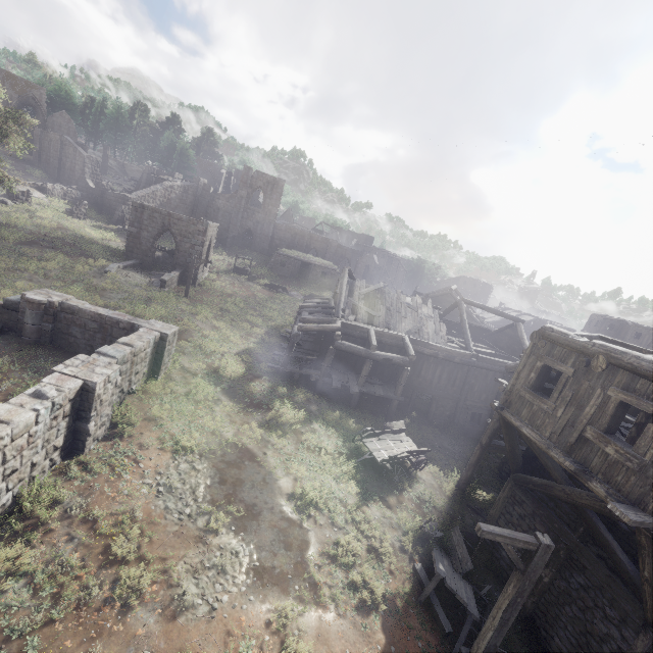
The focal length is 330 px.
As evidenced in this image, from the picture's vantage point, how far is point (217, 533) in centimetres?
930

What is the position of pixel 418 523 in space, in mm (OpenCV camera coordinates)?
(3564, 7620, 12602)

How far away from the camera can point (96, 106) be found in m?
74.1

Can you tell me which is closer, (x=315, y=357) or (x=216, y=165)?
(x=315, y=357)

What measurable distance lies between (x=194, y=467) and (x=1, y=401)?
6.47m

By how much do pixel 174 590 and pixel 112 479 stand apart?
12.2ft

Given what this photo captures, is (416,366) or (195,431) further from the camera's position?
(416,366)

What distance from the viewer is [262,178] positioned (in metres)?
46.4

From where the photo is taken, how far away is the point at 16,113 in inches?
689

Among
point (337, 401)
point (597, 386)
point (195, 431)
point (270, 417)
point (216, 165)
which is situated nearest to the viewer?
point (597, 386)

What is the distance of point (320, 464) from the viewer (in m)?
13.7

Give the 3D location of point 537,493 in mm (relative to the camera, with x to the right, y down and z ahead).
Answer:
(7270, 5756, 11266)

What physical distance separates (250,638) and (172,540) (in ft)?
9.85

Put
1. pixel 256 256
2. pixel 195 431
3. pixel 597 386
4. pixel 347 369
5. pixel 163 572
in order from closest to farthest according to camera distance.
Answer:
pixel 163 572 → pixel 597 386 → pixel 195 431 → pixel 347 369 → pixel 256 256

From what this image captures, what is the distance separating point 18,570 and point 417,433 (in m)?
17.6

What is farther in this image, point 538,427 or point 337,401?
point 337,401

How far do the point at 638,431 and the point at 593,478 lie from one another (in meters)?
2.68

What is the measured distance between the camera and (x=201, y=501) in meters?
10.0

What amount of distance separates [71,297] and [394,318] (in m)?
17.9

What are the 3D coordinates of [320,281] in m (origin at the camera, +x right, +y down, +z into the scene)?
(-0.74, -6.00, 43.16)

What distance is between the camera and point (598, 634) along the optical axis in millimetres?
8633

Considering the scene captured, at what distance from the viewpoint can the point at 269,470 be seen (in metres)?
12.3

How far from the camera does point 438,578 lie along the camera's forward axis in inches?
379
